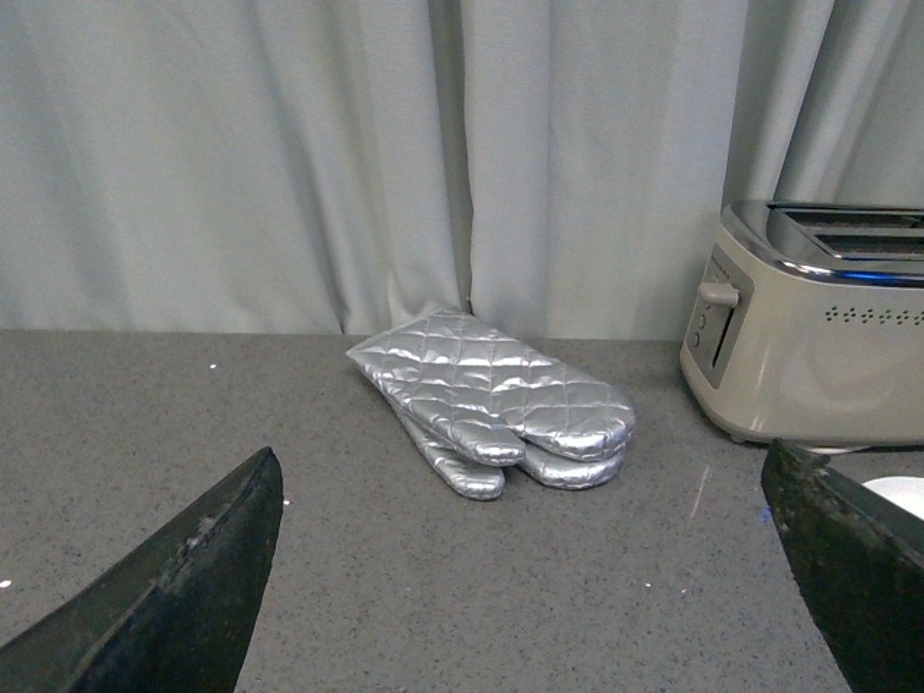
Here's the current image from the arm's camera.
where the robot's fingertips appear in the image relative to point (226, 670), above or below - above
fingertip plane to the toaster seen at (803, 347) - 32.3 centimeters
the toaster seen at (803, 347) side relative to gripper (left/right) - right
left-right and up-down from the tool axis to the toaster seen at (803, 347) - right by 26.6 centimeters, down by 15.8 centimeters
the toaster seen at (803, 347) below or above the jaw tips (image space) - above
